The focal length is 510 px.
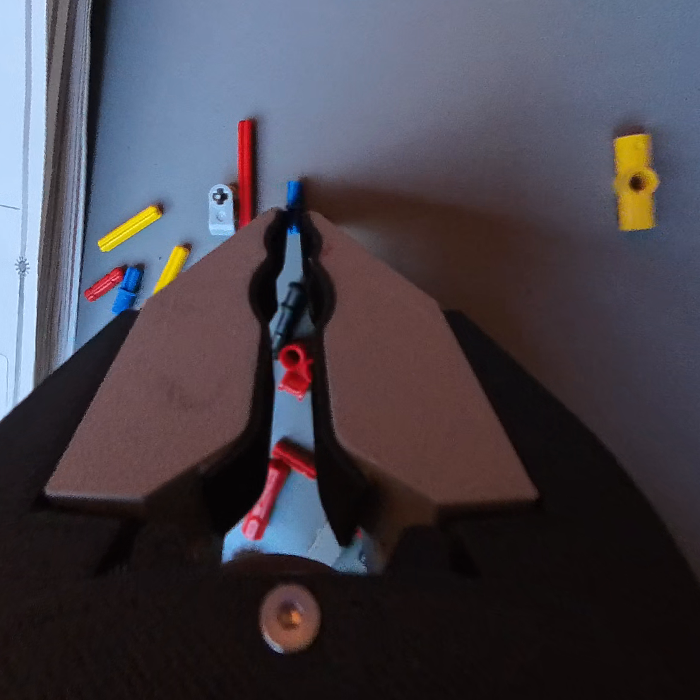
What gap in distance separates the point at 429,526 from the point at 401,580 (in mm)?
10

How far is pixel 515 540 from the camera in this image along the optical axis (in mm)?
68

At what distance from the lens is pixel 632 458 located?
15.6 cm

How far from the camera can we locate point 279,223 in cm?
12.0

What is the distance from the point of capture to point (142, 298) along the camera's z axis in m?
0.16

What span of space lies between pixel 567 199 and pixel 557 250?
14mm

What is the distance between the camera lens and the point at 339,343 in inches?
3.52

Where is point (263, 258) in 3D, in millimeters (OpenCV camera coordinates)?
(-19, -21, 105)

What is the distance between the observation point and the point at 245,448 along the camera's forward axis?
2.87 inches

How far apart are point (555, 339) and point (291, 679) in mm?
122

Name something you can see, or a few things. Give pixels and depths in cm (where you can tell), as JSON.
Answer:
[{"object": "red axle", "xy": [245, 169], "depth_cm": 14.4}, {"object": "small blue pin", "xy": [293, 197]}, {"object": "small grey connector", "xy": [221, 207], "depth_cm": 14.4}, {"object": "short red pin", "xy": [105, 284], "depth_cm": 15.5}, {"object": "yellow connector", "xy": [634, 182], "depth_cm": 13.8}]

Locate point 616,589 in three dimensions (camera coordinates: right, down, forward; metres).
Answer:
(0.028, 0.025, 0.065)

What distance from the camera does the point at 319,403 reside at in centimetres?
8.2

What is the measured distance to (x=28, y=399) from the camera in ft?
0.25
